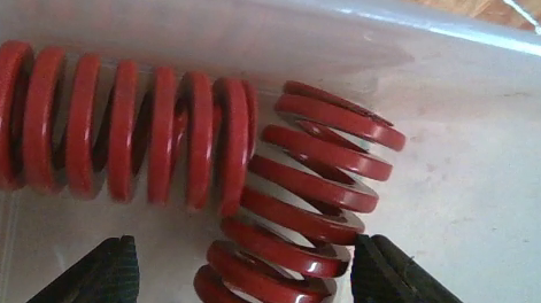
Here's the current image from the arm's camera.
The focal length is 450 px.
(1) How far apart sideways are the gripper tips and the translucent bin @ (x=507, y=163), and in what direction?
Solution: Right 3 in
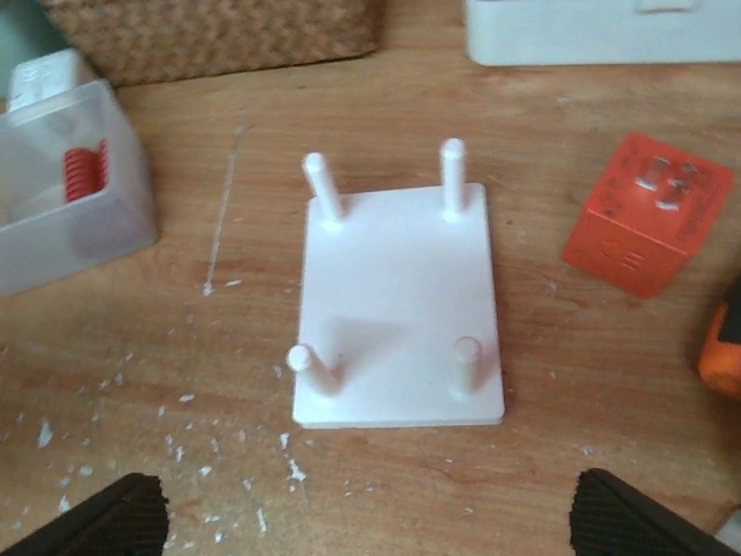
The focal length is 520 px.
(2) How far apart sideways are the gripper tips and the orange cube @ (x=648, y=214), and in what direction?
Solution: Right 6 in
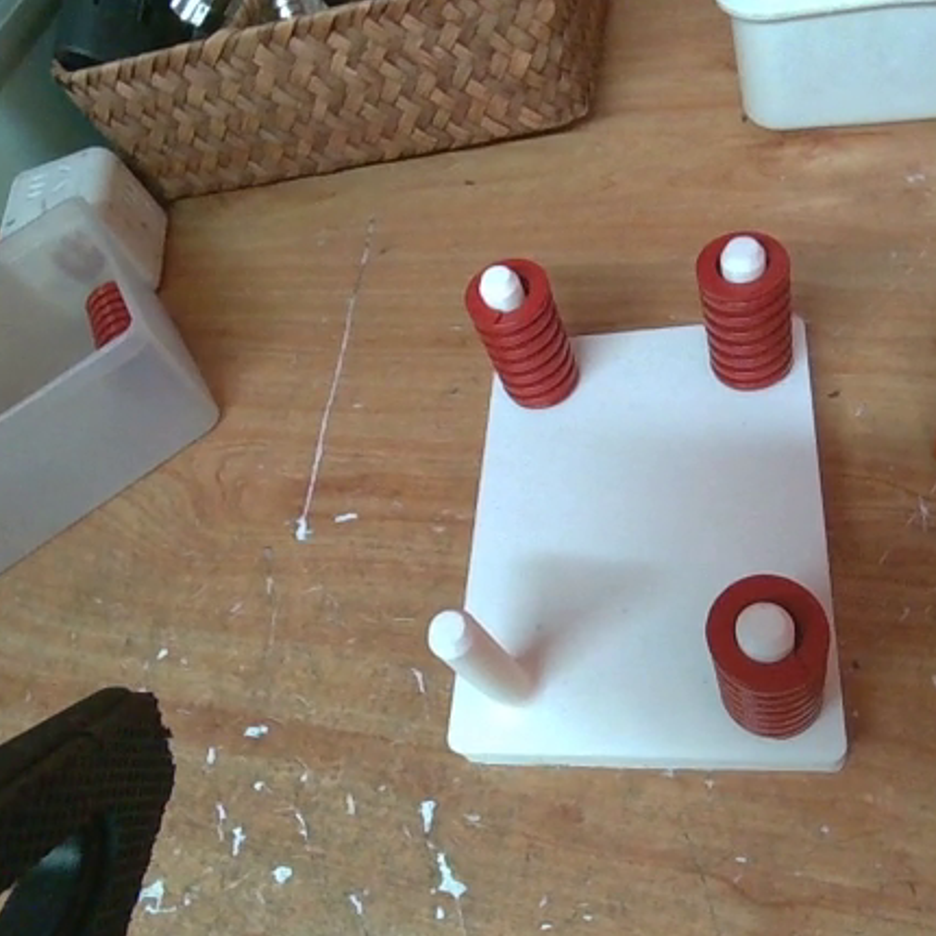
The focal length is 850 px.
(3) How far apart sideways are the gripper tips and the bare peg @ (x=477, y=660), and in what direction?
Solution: Left 1 in
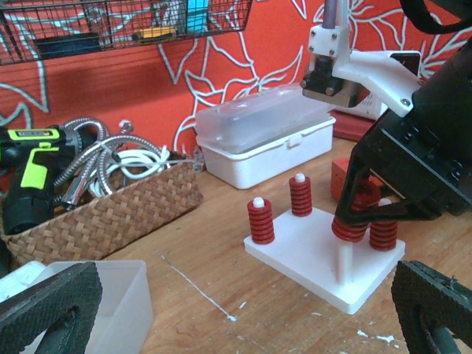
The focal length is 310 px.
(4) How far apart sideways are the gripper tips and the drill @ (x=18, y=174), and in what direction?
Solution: Left 12 in
